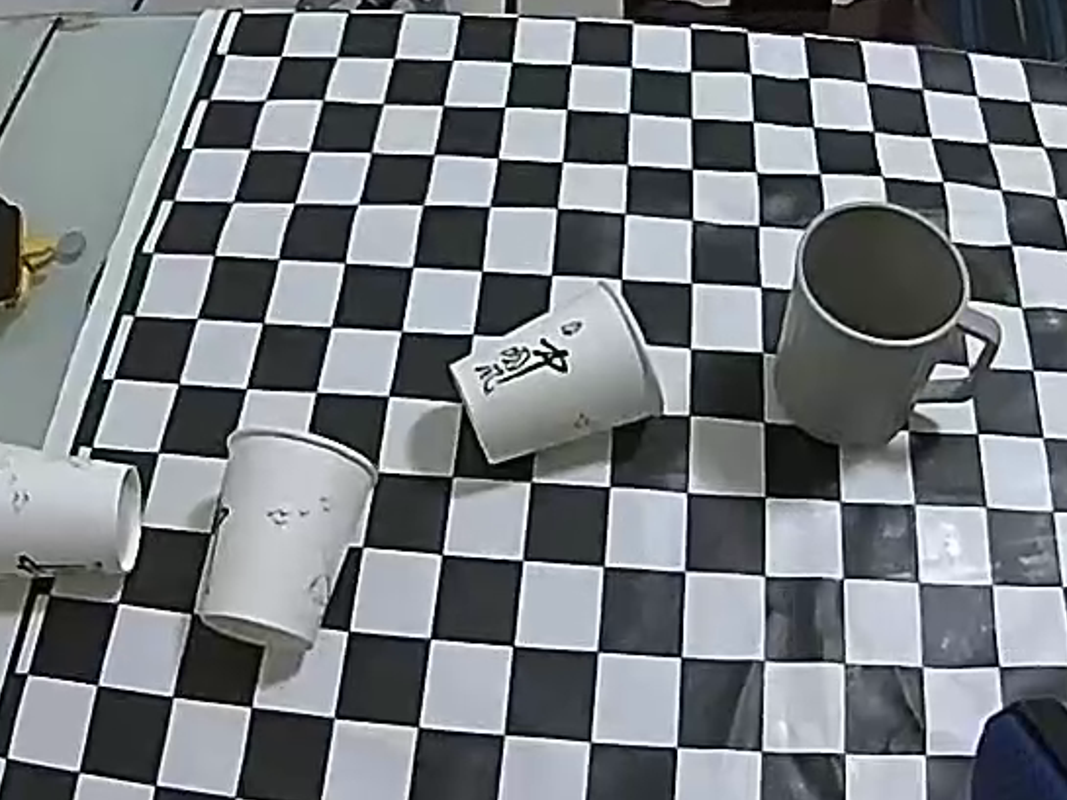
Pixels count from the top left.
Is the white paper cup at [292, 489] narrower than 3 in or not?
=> yep
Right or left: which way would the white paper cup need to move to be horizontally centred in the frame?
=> right
